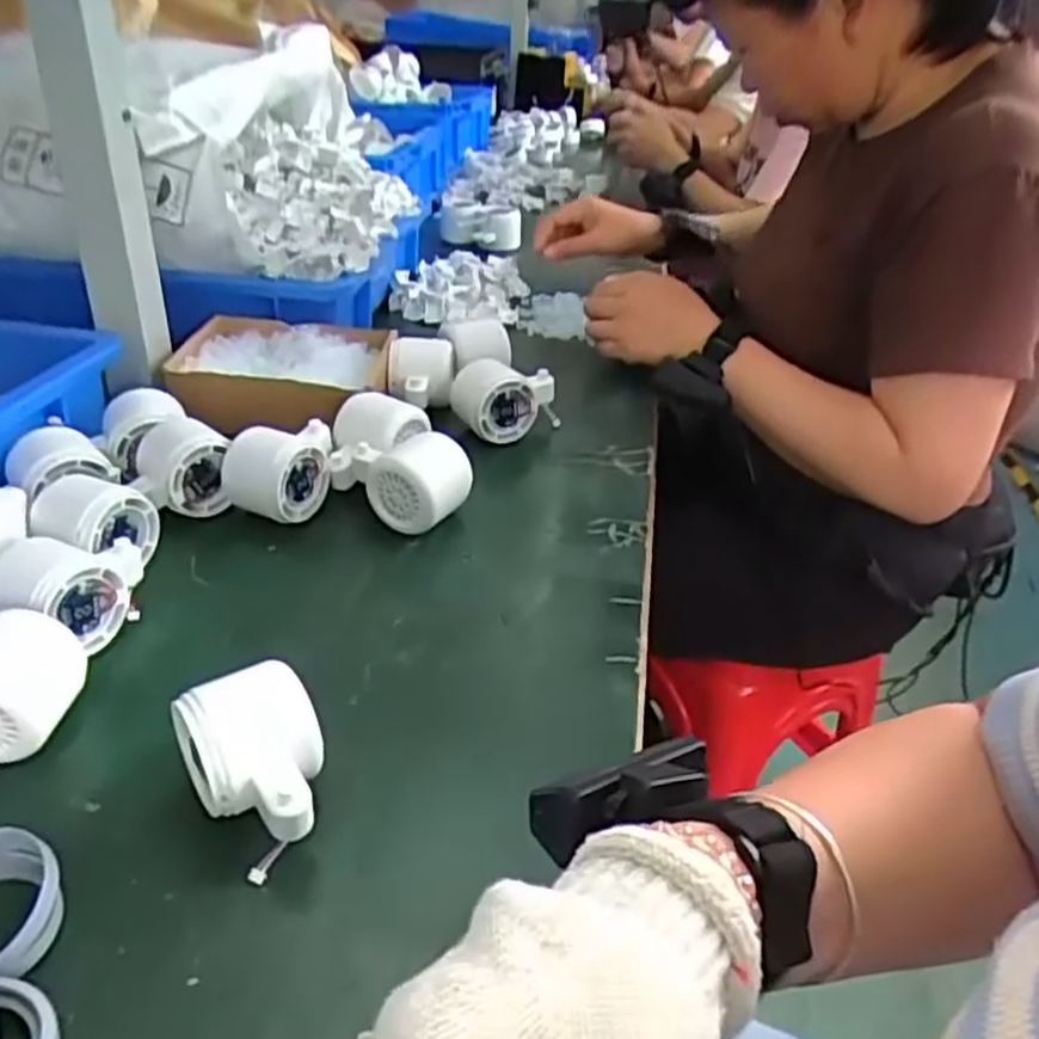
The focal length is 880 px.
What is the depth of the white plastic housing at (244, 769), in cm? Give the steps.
Edge pixels: (192, 687), (262, 883)
Actual size ≈ 9.3 cm
Apparent size = sqrt((262 - 192)^2 + (883 - 687)^2) = 208 px
Distance from the camera = focal length * actual size / apparent size = 880 * 9.3 / 208 = 39.3 cm
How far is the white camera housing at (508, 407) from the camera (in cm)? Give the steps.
Edge pixels: (450, 398), (554, 398)
Actual size ≈ 8.4 cm
Apparent size = 554 - 450 = 104 px
Distance from the camera = focal length * actual size / apparent size = 880 * 8.4 / 104 = 71.1 cm
